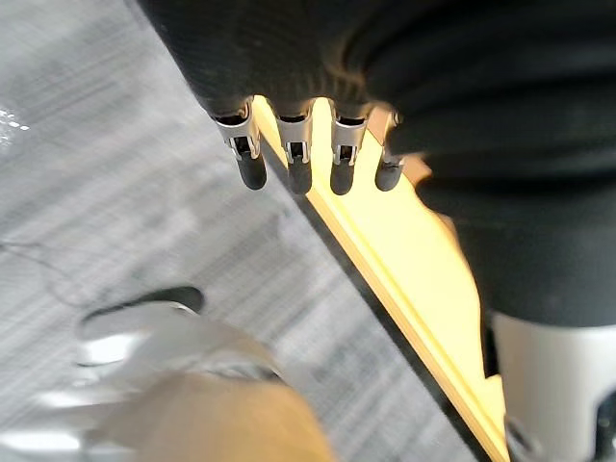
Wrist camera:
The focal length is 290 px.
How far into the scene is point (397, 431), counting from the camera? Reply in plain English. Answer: 62.8 cm from the camera.
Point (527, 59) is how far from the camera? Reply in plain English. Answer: Its depth is about 4.1 cm.
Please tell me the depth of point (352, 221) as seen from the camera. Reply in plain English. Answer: Somewhere near 43.9 cm.
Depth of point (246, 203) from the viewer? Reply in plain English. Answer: 58.3 cm, roughly.
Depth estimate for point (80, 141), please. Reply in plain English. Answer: It's 50.5 cm away.
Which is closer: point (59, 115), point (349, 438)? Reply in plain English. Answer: Pretty sure it's point (59, 115).
